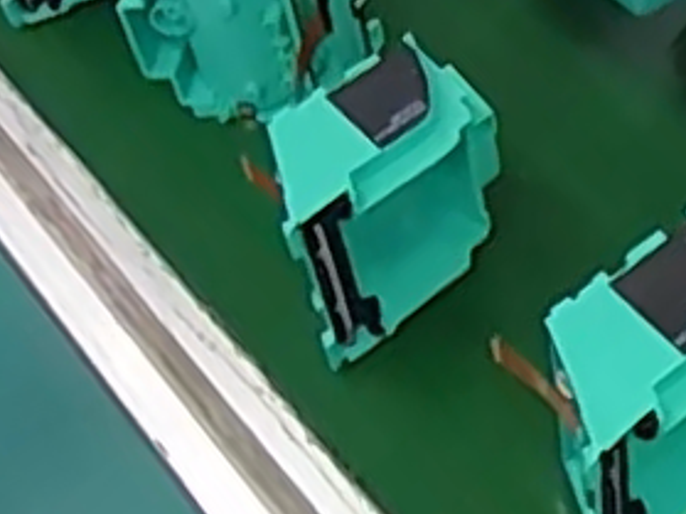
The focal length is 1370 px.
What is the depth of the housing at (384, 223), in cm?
43.3
